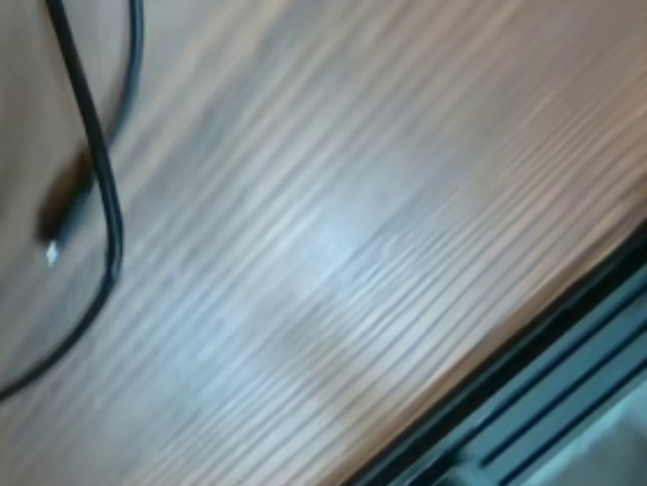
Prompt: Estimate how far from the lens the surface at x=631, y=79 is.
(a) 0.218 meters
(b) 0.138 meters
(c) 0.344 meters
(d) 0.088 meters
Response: (c)

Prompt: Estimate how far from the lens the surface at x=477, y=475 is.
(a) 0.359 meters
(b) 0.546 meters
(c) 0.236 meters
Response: (a)

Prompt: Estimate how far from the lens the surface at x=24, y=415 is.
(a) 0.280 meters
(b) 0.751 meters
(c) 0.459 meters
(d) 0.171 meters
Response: (a)

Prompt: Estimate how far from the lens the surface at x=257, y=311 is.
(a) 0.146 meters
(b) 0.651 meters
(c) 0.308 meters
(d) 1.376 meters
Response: (c)

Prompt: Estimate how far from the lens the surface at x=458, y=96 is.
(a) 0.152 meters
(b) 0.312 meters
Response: (b)

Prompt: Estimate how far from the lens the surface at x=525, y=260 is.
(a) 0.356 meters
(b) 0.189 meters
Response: (a)

